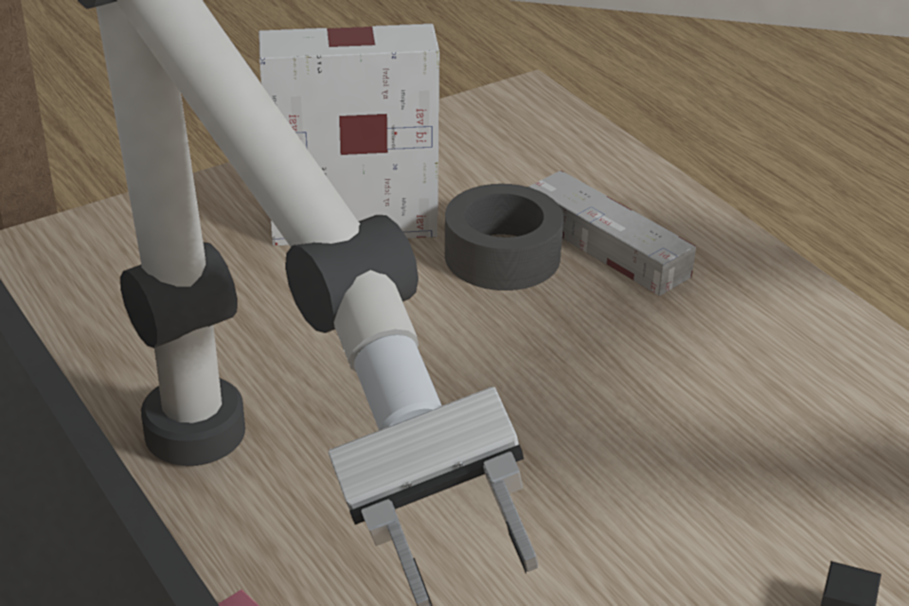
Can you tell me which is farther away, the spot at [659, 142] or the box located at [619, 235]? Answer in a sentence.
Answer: That's the spot at [659, 142].
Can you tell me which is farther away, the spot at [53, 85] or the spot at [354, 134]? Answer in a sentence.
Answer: That's the spot at [53, 85].
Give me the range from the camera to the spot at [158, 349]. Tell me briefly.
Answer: About 1.16 m.
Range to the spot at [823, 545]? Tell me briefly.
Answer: Maybe 1.15 m.
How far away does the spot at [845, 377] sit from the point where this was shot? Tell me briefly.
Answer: Roughly 1.31 m.
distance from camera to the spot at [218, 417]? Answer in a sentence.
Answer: It's 1.21 m away.
